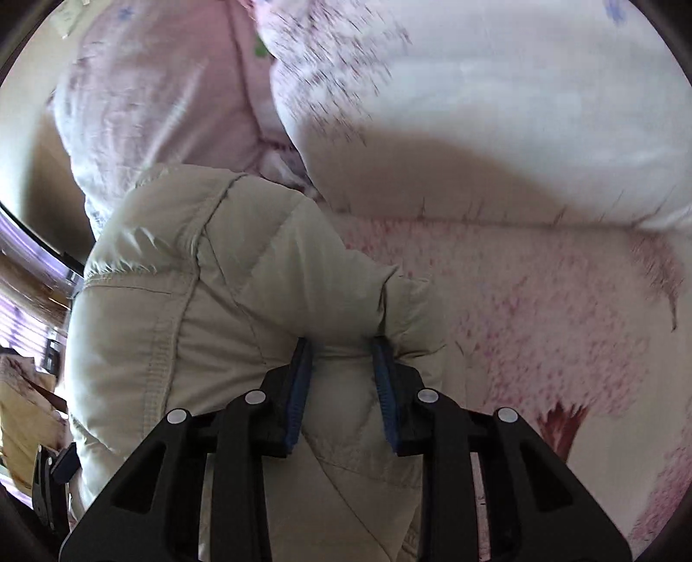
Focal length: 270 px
Tell me how far into the scene point 320,164 sits, measured from the camera.
(1) 51.8cm
(2) 25.3cm
(2) 25.3cm
Distance of point 405,213 from the lens?
(1) 24.6cm
(2) 5.6cm
(3) 51.5cm
(4) 11.7cm
(1) 24.6cm
Let me know the depth of point 410,87.
(1) 28.0cm
(2) 14.7cm
(3) 4.0cm
(4) 7.7cm
(2) 14.7cm
Let me know the depth of point 344,297.
(1) 54.4cm
(2) 33.0cm
(3) 20.1cm
(4) 12.2cm
(4) 12.2cm
